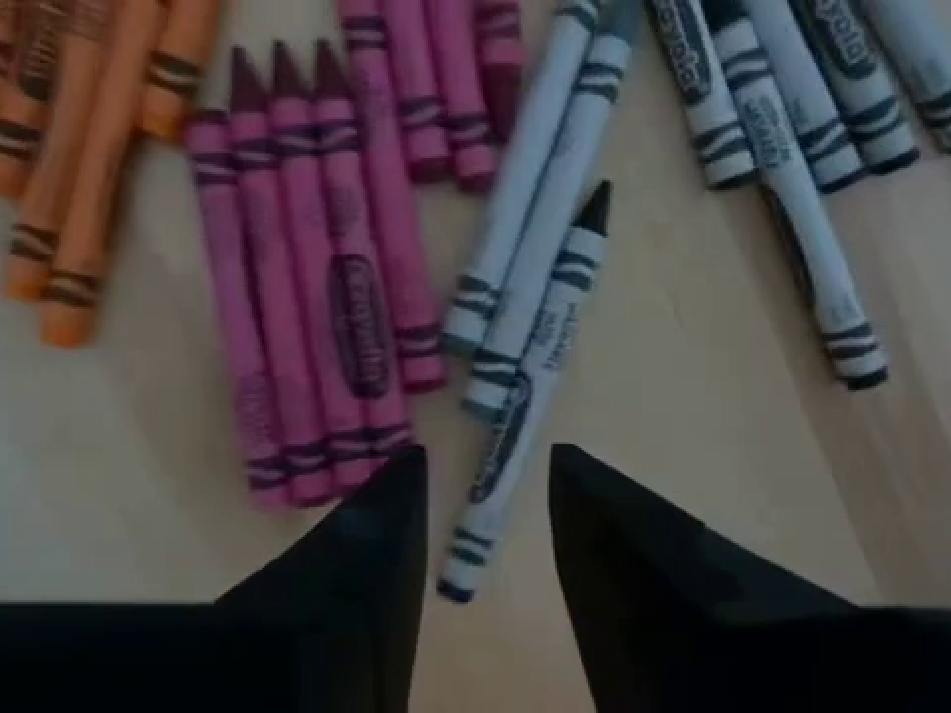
Input: On which side of the magenta crayon at [286, 339] do the gripper's jaws appear in the photo, left or right?
Output: right
Input: Is a rightward move of the pink crayon at [258, 428] required to bring it in line with the stationary gripper?
Output: yes
